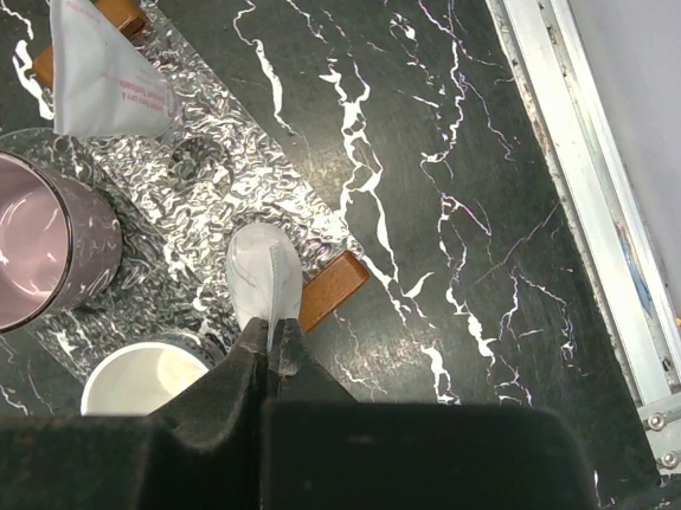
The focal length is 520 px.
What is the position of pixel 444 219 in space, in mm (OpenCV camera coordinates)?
(66, -23, 340)

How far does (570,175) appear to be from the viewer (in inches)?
13.93

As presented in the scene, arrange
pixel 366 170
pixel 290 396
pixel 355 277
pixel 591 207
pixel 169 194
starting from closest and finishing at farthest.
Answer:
pixel 290 396, pixel 355 277, pixel 169 194, pixel 366 170, pixel 591 207

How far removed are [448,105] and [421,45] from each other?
4.2cm

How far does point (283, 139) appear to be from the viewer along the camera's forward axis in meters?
0.329

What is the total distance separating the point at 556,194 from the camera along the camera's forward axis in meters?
0.347

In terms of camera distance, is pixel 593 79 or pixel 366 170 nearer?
pixel 366 170

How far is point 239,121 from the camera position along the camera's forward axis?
0.317 m

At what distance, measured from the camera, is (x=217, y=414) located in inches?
3.00

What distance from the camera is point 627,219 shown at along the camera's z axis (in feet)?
1.214

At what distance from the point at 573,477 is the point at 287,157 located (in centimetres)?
30.8

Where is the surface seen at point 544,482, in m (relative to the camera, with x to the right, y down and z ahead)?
(0.012, 0.014, 0.031)

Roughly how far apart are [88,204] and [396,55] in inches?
8.23

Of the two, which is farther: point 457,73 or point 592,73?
point 592,73

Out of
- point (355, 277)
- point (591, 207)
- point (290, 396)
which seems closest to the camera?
point (290, 396)

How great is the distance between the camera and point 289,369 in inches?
3.90

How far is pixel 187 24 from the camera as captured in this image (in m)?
0.321

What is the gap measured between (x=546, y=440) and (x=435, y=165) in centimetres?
31.6

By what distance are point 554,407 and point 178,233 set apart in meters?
0.273

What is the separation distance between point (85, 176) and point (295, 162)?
0.438 ft

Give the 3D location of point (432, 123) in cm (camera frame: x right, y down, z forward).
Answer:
(5.8, -8.4, 33.7)

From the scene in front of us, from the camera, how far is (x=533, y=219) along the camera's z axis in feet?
1.135

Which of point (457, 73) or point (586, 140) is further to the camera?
point (586, 140)
